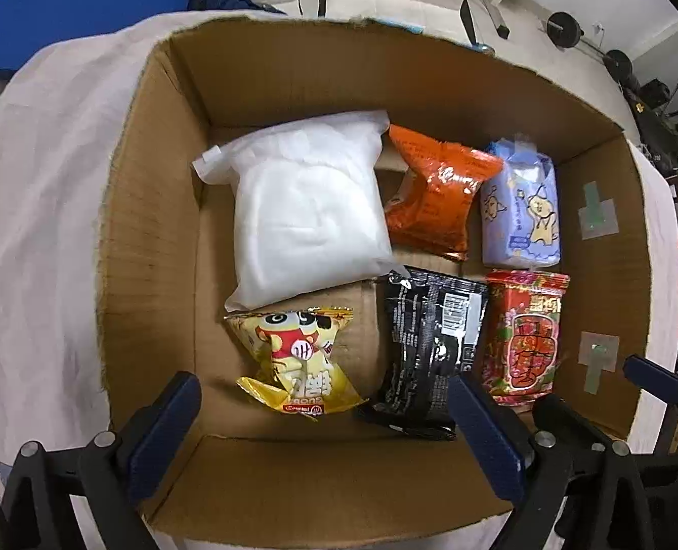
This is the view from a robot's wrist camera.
From this vantage point, how far off is the spot at (308,309)? I need it in inches.
8.4 in
What depth does the camera see the orange foil snack bag near (431,198) at? I need it in inches.
7.1 in
How far apart, point to point, are the spot at (308,309) and the orange foil snack bag near (431,198)? I need it in inches.
4.3 in
Let me know the depth of the white plastic zip pouch near (311,208). I need it in inches.
6.2 in
